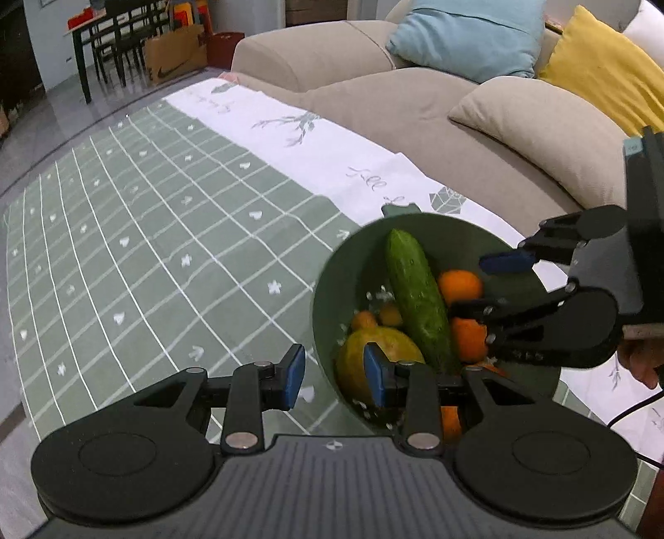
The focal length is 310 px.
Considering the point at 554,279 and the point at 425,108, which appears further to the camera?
the point at 425,108

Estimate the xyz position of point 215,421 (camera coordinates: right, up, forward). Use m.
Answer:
(-0.098, -0.119, 0.223)

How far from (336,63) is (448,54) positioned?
32.3 cm

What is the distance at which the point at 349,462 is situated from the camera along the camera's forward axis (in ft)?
0.18

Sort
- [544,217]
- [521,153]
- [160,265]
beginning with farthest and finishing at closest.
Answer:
1. [521,153]
2. [544,217]
3. [160,265]

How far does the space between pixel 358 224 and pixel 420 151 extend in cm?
19.9

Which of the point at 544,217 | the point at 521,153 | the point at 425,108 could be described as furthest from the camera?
the point at 425,108

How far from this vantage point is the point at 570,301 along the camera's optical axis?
14.0 centimetres

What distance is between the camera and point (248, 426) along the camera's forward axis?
6.6 cm

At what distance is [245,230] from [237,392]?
27.5 cm

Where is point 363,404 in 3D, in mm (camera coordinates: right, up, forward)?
(21, -90, 206)

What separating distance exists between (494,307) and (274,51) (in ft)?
2.43

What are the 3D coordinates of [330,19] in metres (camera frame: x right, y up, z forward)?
(-0.029, 2.704, 2.415)

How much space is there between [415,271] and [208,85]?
2.242 feet

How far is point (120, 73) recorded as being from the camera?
1.78 meters

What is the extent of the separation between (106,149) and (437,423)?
26.22 inches

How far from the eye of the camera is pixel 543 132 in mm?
390

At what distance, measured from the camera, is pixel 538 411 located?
59 millimetres

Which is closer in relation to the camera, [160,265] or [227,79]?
[160,265]

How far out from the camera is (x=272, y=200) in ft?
1.20

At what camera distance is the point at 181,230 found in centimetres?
33.2

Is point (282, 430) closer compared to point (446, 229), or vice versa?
point (282, 430)

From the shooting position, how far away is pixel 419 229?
0.850 feet
